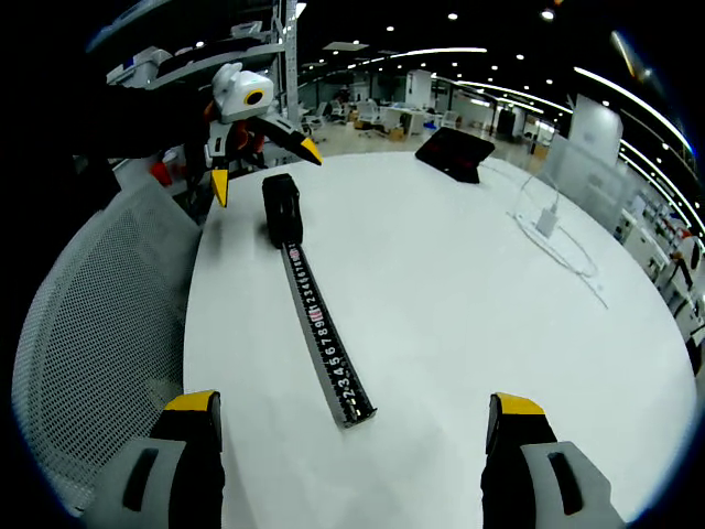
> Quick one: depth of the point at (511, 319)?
Roughly 21.7cm.
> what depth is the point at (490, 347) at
I'd estimate 19.5cm.
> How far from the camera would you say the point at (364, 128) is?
Around 364.4cm.
